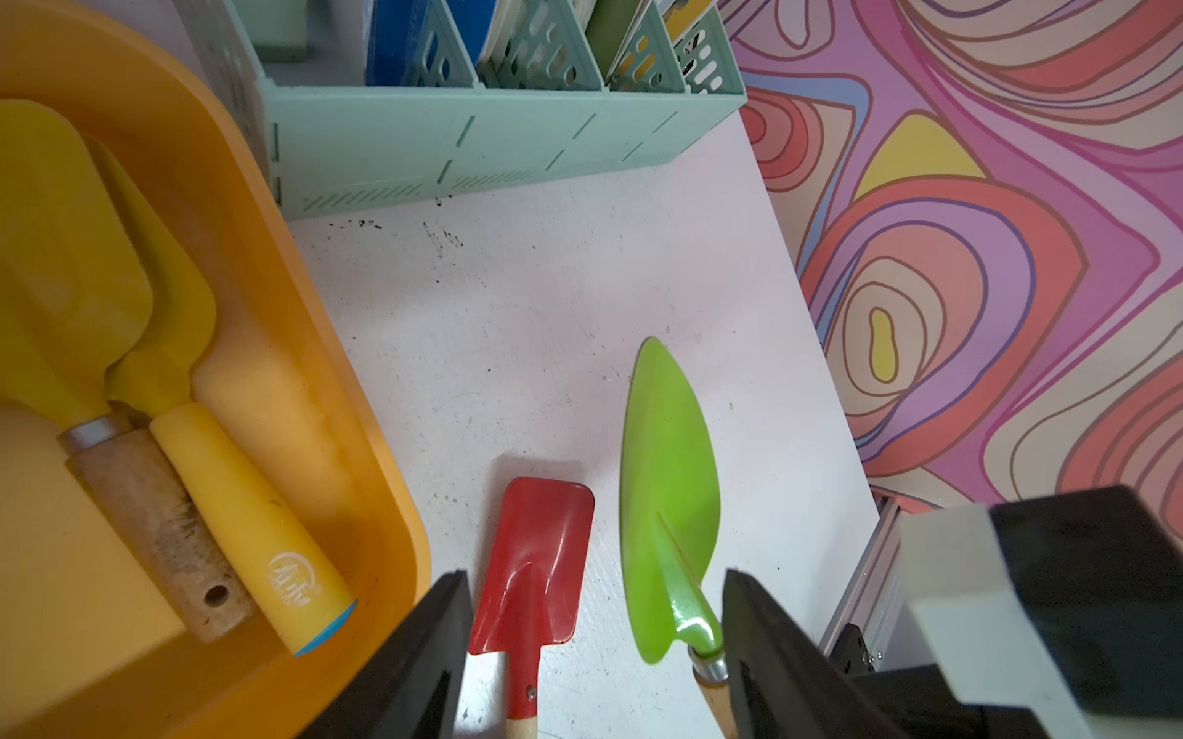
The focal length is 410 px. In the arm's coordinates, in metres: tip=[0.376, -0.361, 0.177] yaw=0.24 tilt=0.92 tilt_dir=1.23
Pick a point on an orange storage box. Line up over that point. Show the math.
Orange storage box: at (105, 670)
Spot straight below the gripper: (416, 530)
Error right in the picture ≈ -0.105 m
Error up in the picture ≈ -0.039 m
Picture right, in the arm's axes = (cos(yaw), sin(yaw)) = (cos(0.24), sin(0.24)) = (0.971, 0.238)
Picture up, in the arm's axes = (-sin(yaw), cos(yaw)) = (-0.238, 0.971)
Move = error right × picture right + error up × picture up = -0.105 × (0.971, 0.238) + (-0.039) × (-0.238, 0.971) = (-0.093, -0.063) m
Goal = tip + move = (0.376, -0.361) + (-0.093, -0.063) = (0.283, -0.424) m
Distance to move = √((-0.093)² + (-0.063)²) = 0.112 m
Lined up before the move (within 0.02 m)? 0.112 ≥ 0.02, so no
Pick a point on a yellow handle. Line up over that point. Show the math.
Yellow handle: at (289, 576)
Spot straight below the gripper: (416, 530)
Error right in the picture ≈ -0.056 m
Error up in the picture ≈ -0.009 m
Picture right, in the arm's axes = (cos(yaw), sin(yaw)) = (cos(0.24), sin(0.24)) = (0.971, 0.238)
Picture up, in the arm's axes = (-sin(yaw), cos(yaw)) = (-0.238, 0.971)
Move = error right × picture right + error up × picture up = -0.056 × (0.971, 0.238) + (-0.009) × (-0.238, 0.971) = (-0.052, -0.022) m
Goal = tip + move = (0.376, -0.361) + (-0.052, -0.022) = (0.324, -0.383) m
Distance to move = √((-0.052)² + (-0.022)²) = 0.056 m
Lined up before the move (within 0.02 m)? 0.056 ≥ 0.02, so no
